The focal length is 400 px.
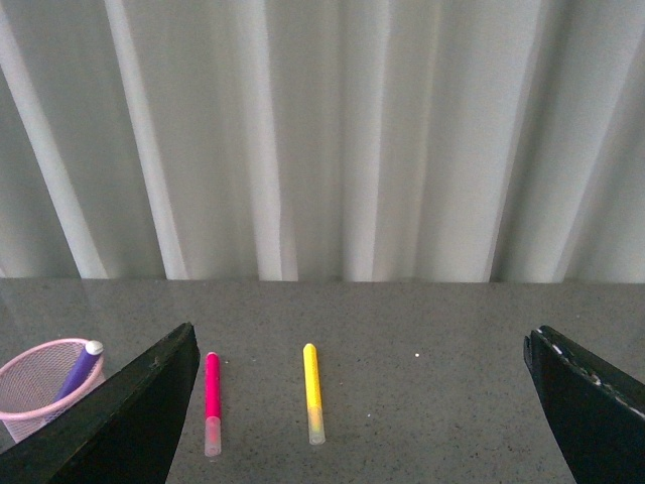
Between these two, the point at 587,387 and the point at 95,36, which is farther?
the point at 95,36

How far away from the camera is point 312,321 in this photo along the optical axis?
1.886ft

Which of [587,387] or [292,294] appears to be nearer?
[587,387]

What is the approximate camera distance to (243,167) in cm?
61.3

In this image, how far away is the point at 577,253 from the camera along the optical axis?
2.178 ft

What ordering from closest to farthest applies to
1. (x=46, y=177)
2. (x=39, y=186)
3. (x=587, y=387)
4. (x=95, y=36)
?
(x=587, y=387) < (x=95, y=36) < (x=46, y=177) < (x=39, y=186)

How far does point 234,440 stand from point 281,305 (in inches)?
9.20

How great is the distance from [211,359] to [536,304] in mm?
478

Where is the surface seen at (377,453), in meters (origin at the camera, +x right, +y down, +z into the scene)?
(0.054, 0.202, 0.392)

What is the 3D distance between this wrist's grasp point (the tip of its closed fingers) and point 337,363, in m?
0.42

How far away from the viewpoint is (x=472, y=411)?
0.43 m

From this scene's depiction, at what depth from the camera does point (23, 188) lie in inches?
24.42

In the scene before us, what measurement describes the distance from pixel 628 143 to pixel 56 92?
0.79 metres

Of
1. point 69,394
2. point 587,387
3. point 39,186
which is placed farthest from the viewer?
point 39,186

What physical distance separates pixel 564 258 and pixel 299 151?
450 millimetres

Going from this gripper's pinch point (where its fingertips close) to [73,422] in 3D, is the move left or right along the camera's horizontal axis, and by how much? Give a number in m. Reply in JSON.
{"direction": "left", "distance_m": 0.049}

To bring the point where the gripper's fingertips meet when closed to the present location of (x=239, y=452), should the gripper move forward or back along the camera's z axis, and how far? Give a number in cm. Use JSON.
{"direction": "forward", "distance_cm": 29.3}

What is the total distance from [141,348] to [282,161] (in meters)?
0.32

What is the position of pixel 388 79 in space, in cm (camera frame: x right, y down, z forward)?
(8.4, -21.4, 50.9)

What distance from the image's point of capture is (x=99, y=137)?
1.910 feet

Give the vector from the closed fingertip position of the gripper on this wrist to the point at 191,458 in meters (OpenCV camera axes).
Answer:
(-0.135, 0.183, 0.287)

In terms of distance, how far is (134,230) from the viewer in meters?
0.68

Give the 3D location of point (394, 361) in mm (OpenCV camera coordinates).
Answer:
(90, 143, 501)

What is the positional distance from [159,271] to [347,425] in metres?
0.45

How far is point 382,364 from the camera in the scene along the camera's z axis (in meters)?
0.50

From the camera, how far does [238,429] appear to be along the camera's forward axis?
1.367ft
